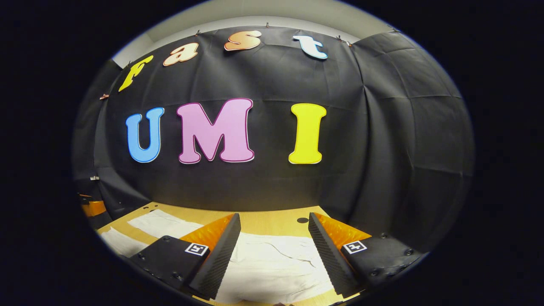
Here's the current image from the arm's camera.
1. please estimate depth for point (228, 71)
around 51 cm
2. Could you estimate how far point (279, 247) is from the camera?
around 37 cm
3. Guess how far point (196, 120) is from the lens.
around 51 cm
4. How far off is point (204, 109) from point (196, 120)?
around 7 cm
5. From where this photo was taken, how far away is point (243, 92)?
around 54 cm
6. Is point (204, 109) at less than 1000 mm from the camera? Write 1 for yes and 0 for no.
1
